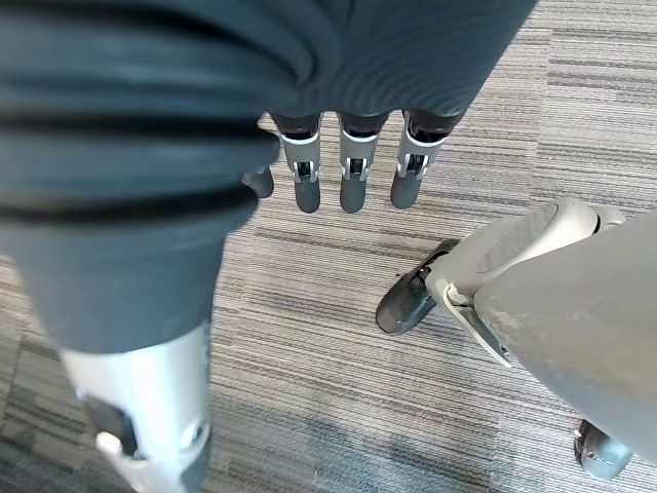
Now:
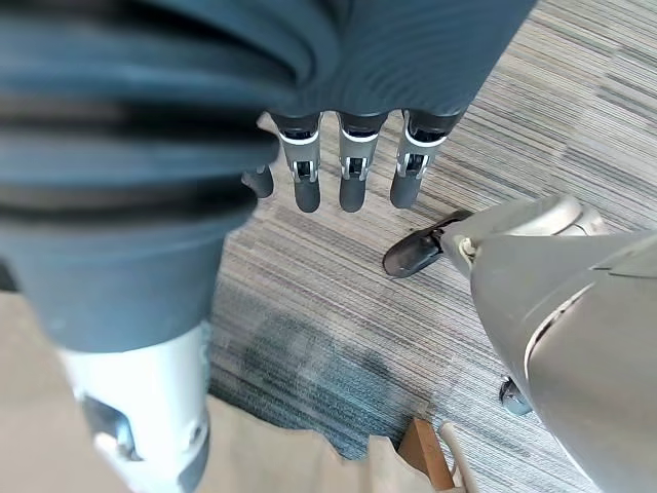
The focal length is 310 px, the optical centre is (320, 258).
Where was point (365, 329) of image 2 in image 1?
[382, 408]
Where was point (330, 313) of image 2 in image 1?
[335, 399]
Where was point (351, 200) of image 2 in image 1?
on the gripper
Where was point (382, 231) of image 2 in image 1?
[367, 287]
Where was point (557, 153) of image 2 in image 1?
[531, 153]
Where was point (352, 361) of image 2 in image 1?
[378, 454]
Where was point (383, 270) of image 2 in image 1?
[381, 331]
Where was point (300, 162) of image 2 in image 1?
on the gripper
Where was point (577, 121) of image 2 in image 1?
[539, 115]
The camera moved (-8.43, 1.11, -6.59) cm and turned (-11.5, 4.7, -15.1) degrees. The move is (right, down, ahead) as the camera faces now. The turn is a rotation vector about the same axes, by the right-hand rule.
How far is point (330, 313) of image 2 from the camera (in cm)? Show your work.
In image 1: (335, 399)
Lens distortion: small
Without the rotation = (335, 399) rotated by (11.5, -4.7, 15.1) degrees = (283, 326)
Shift in x = 283 - 330 = -47 px
Pixels from centre = 283 - 320 = -37 px
Depth = (focal length × move right - pixels from centre × move ahead) / shift = (310 × (-8.43) - (-37) × (-6.59)) / (-47) = (-2613.3 - 243.83) / (-47) = -2857.13 / (-47) = 60.8 cm
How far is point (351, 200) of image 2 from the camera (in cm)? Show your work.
In image 1: it moves with the camera, so can't triangulate
Depth by eye ≈ 18.6 cm
